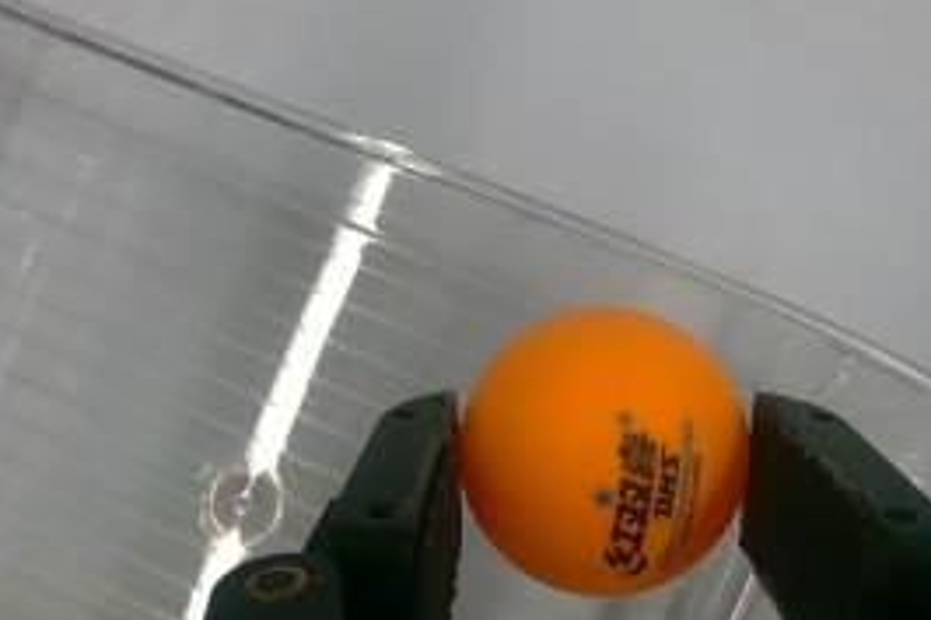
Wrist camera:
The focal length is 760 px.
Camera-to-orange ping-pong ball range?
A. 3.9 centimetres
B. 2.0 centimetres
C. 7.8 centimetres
C
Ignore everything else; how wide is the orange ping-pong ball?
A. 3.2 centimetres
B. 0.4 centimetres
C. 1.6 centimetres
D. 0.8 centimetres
A
